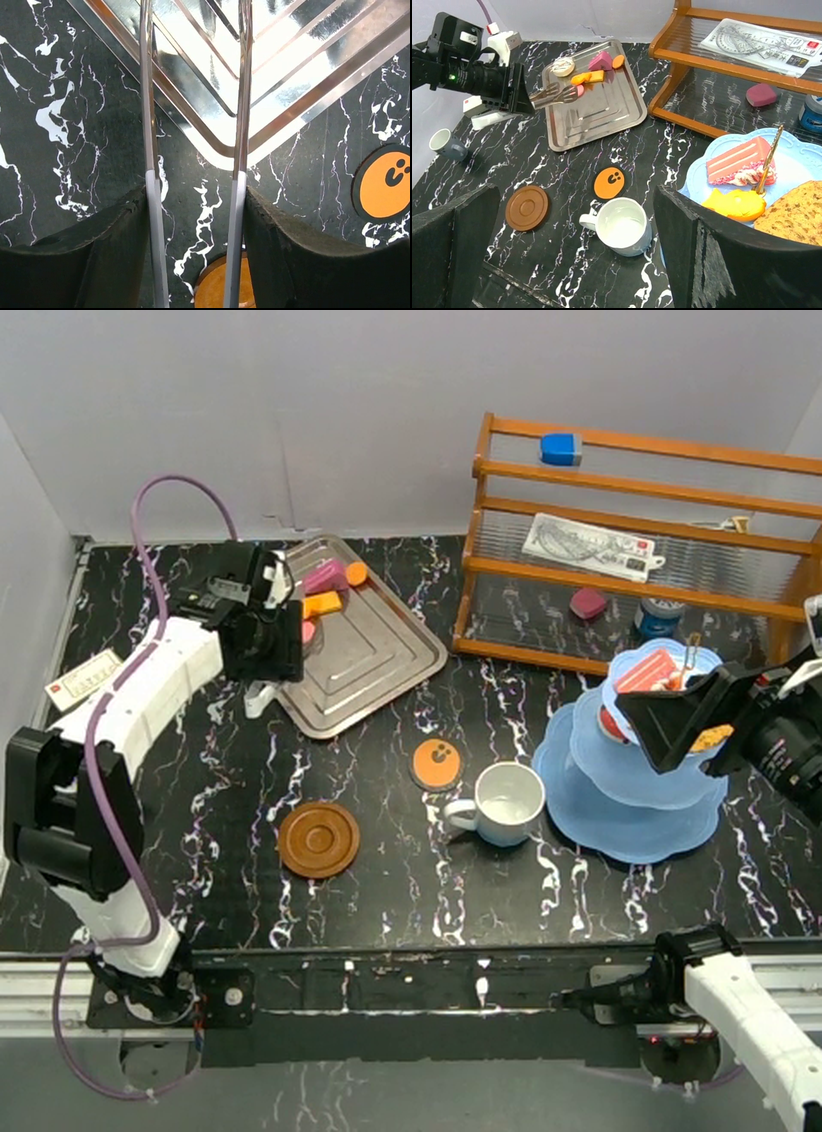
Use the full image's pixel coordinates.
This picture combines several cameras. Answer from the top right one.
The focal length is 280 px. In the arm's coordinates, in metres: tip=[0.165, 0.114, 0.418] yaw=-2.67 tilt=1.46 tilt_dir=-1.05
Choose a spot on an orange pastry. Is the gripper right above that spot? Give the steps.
Orange pastry: pixel (736, 204)
Where the gripper would land: (667, 289)
Error right in the image ≈ 0.106 m
Error up in the image ≈ 0.050 m
Image right, in the arm's axes = (cos(yaw), sin(yaw)) = (cos(-2.67), sin(-2.67)) = (-0.891, -0.454)
Image up, in the arm's axes = (-sin(yaw), cos(yaw)) = (0.454, -0.891)
Move = error right × image right + error up × image up = 0.106 × (-0.891, -0.454) + 0.050 × (0.454, -0.891) = (-0.072, -0.093) m
New position = tip + move = (0.165, 0.114) + (-0.072, -0.093) = (0.093, 0.021) m
Length of the move = √((-0.072)² + (-0.093)²) = 0.118 m
Lined up (within 0.02 m)? 0.118 ≥ 0.02, so no
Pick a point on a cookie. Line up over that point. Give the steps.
Cookie: pixel (810, 205)
Where the gripper would land: (667, 289)
Error right in the image ≈ 0.165 m
Error up in the image ≈ 0.033 m
Image right, in the arm's axes = (cos(yaw), sin(yaw)) = (cos(-2.67), sin(-2.67)) = (-0.891, -0.454)
Image up, in the arm's axes = (-sin(yaw), cos(yaw)) = (0.454, -0.891)
Move = error right × image right + error up × image up = 0.165 × (-0.891, -0.454) + 0.033 × (0.454, -0.891) = (-0.132, -0.104) m
New position = tip + move = (0.165, 0.114) + (-0.132, -0.104) = (0.033, 0.010) m
Length of the move = √((-0.132)² + (-0.104)²) = 0.168 m
Already lined up (within 0.02 m)? 0.168 ≥ 0.02, so no
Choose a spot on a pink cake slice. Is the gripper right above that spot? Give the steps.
Pink cake slice: pixel (739, 161)
Where the gripper would land: (667, 289)
Error right in the image ≈ 0.121 m
Error up in the image ≈ 0.093 m
Image right, in the arm's axes = (cos(yaw), sin(yaw)) = (cos(-2.67), sin(-2.67)) = (-0.891, -0.454)
Image up, in the arm's axes = (-sin(yaw), cos(yaw)) = (0.454, -0.891)
Move = error right × image right + error up × image up = 0.121 × (-0.891, -0.454) + 0.093 × (0.454, -0.891) = (-0.066, -0.138) m
New position = tip + move = (0.165, 0.114) + (-0.066, -0.138) = (0.099, -0.024) m
Length of the move = √((-0.066)² + (-0.138)²) = 0.153 m
Lined up (within 0.02 m)? 0.153 ≥ 0.02, so no
